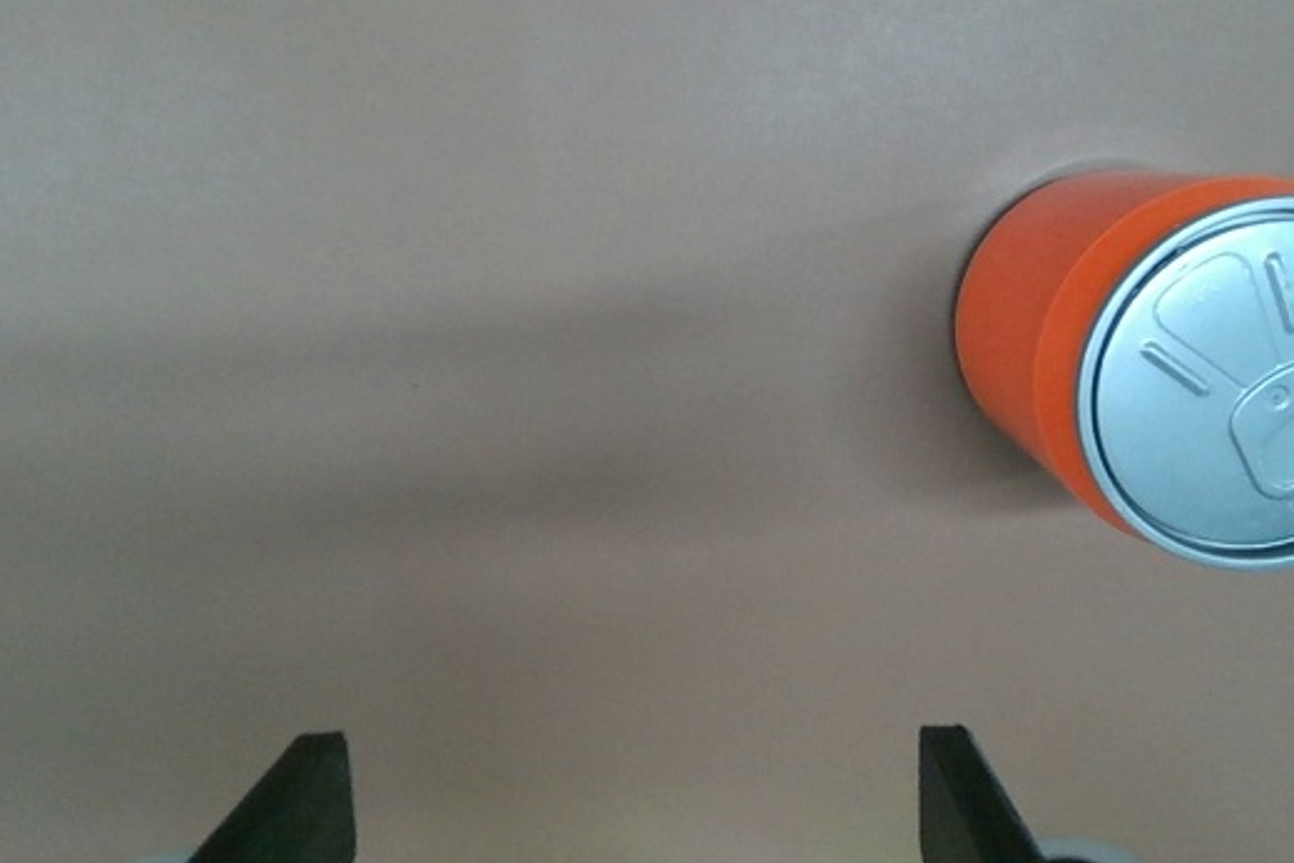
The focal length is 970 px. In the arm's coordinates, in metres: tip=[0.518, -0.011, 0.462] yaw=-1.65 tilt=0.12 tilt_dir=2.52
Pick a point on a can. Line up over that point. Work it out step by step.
Can: at (1228, 356)
Spot straight below the gripper: (722, 324)
Offset right in the picture ≈ 0.224 m
Offset up in the picture ≈ 0.016 m (measured in the arm's xy plane; from this camera angle, the point appears below the landing spot)
Picture right, in the arm's axes = (cos(yaw), sin(yaw)) = (cos(-1.65), sin(-1.65)) = (-0.079, -0.997)
Picture up, in the arm's axes = (-sin(yaw), cos(yaw)) = (0.997, -0.079)
Move = offset right × picture right + offset up × picture up = 0.224 × (-0.079, -0.997) + 0.016 × (0.997, -0.079) = (-0.002, -0.225) m
New position = tip + move = (0.518, -0.011) + (-0.002, -0.225) = (0.516, -0.236) m
Distance to move = √((-0.002)² + (-0.225)²) = 0.225 m
Lined up before the move (within 0.02 m)? 0.225 ≥ 0.02, so no
